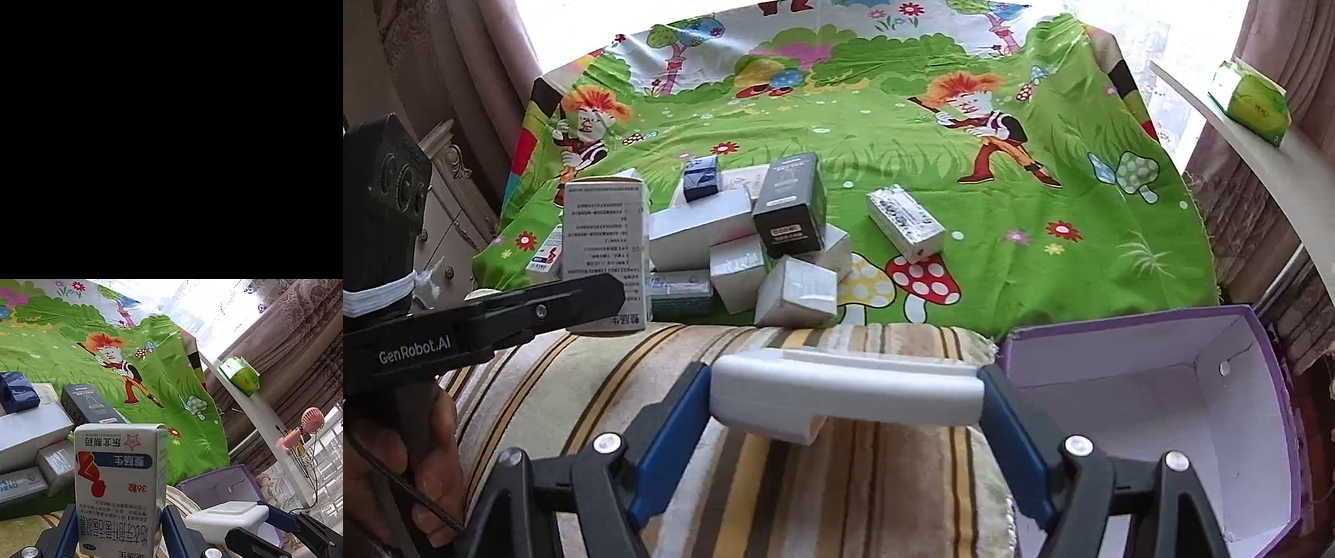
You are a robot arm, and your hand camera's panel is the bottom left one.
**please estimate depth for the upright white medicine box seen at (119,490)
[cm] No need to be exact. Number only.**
9

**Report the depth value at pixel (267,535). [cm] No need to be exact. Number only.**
51

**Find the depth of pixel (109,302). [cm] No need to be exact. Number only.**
64

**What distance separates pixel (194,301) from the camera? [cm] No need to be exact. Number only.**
84

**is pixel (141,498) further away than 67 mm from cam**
Yes

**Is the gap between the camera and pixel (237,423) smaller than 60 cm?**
No

